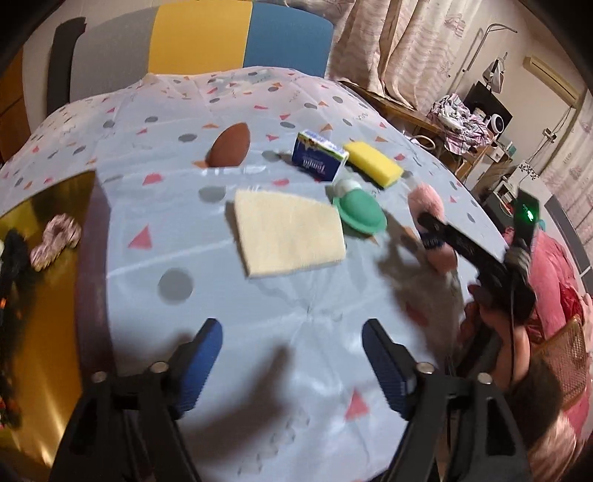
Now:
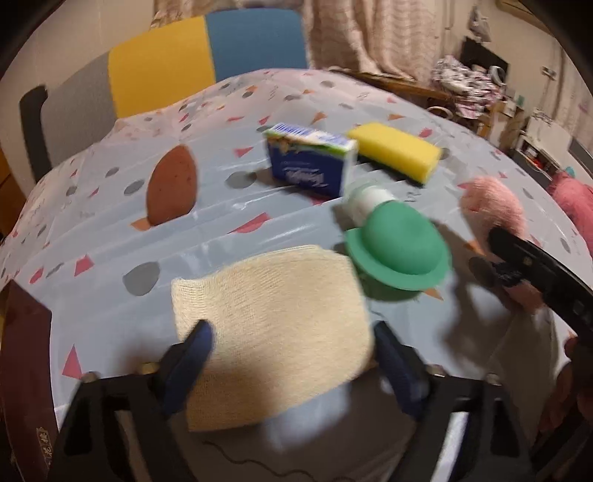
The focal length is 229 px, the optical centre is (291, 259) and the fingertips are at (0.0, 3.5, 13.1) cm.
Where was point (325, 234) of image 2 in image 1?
[320, 197]
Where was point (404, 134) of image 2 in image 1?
[382, 154]
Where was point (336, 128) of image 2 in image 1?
[337, 140]
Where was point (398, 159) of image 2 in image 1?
[370, 169]
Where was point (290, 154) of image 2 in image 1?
[309, 150]
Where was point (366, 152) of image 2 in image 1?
[352, 160]
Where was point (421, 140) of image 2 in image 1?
[393, 162]
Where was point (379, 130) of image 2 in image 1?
[365, 148]
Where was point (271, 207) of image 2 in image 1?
[291, 176]
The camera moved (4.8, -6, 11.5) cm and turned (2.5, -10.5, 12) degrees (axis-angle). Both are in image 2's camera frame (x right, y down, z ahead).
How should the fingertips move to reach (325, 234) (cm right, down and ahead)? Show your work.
Match in image 1: (320, 197)
Lens distortion: too large to triangulate
Depth ~ 16.3 cm
Right of the camera = (x - centre x) * depth / focal length = (325 - 291) * 16.3 / 229 = 2.4 cm
Down from the camera = (y - centre y) * depth / focal length = (234 - 259) * 16.3 / 229 = -1.8 cm
From the fingertips = (right, down, depth) - fingertips = (2.4, -1.8, 16.3) - (0.0, 3.5, 13.1) = (2.4, -5.3, 3.2) cm
Would the fingertips close on that exact spot? no
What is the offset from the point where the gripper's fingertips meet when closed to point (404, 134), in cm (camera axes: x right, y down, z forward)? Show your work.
Match in image 1: (382, 154)
Lens distortion: too large to triangulate
Depth ~ 22.3 cm
Right of the camera ~ 13.8 cm
Down from the camera ~ -15.2 cm
From the fingertips = (right, down, depth) - fingertips = (13.8, -15.2, 22.3) - (0.0, 3.5, 13.1) = (13.8, -18.7, 9.2) cm
Would the fingertips close on that exact spot? no
